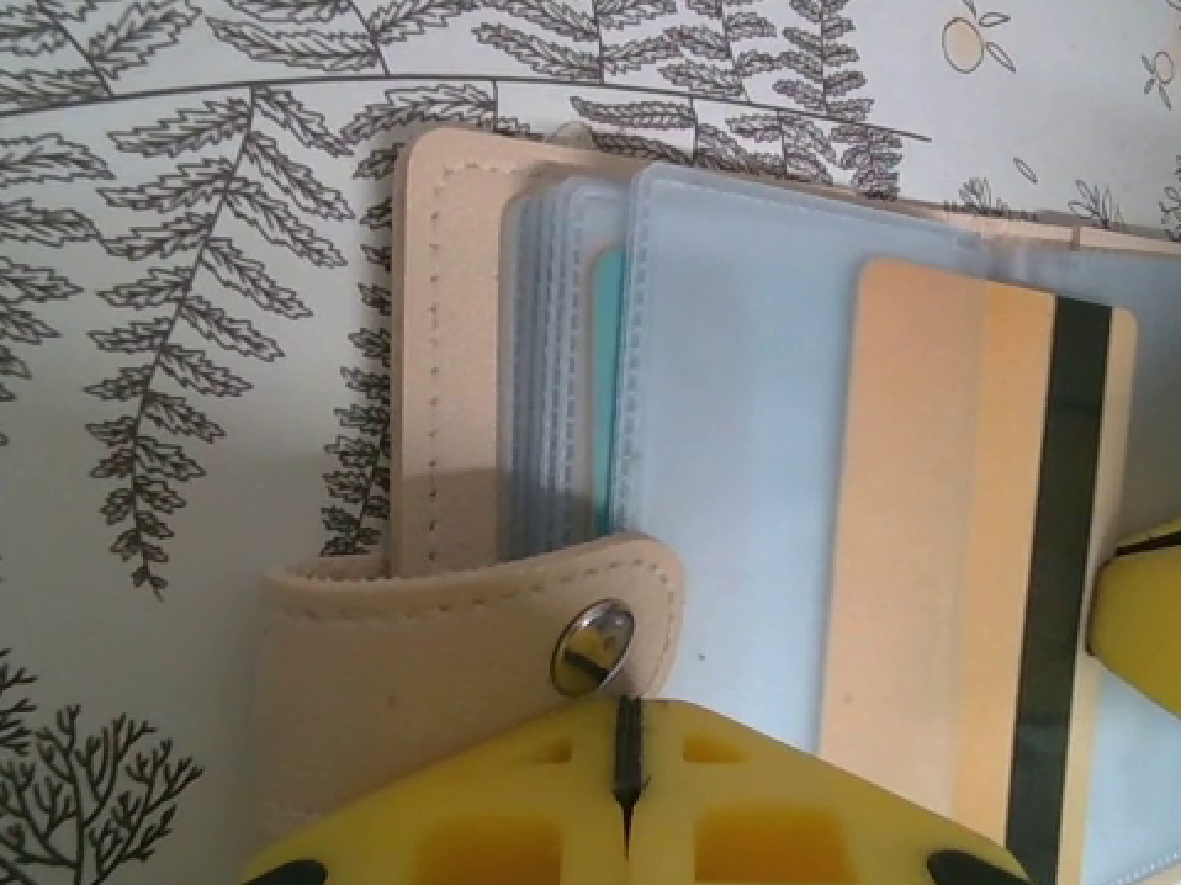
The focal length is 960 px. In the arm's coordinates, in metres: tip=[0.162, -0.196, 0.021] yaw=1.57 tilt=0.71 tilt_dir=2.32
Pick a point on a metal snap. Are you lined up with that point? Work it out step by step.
Metal snap: pixel (592, 647)
Where the gripper would land if it went straight down: (564, 718)
Error right in the image ≈ -0.004 m
Error up in the image ≈ 0.011 m
Image right, in the arm's axes = (cos(yaw), sin(yaw)) = (cos(1.57), sin(1.57)) = (0.001, 1.000)
Image up, in the arm's axes = (-sin(yaw), cos(yaw)) = (-1.000, 0.001)
Move = error right · image right + error up · image up = -0.004 · (0.001, 1.000) + 0.011 · (-1.000, 0.001) = (-0.011, -0.004) m
New position = tip + move = (0.162, -0.196) + (-0.011, -0.004) = (0.151, -0.200) m
Length of the move = √((-0.011)² + (-0.004)²) = 0.012 m
Lined up (within 0.02 m)? 0.012 < 0.02, so yes
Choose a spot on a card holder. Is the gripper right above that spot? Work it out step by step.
Card holder: pixel (454, 348)
Where the gripper would land if it went straight down: (564, 718)
Error right in the image ≈ -0.014 m
Error up in the image ≈ 0.039 m
Image right, in the arm's axes = (cos(yaw), sin(yaw)) = (cos(1.57), sin(1.57)) = (0.001, 1.000)
Image up, in the arm's axes = (-sin(yaw), cos(yaw)) = (-1.000, 0.001)
Move = error right · image right + error up · image up = -0.014 · (0.001, 1.000) + 0.039 · (-1.000, 0.001) = (-0.039, -0.014) m
New position = tip + move = (0.162, -0.196) + (-0.039, -0.014) = (0.123, -0.210) m
Length of the move = √((-0.039)² + (-0.014)²) = 0.041 m
Lined up (within 0.02 m)? 0.041 ≥ 0.02, so no
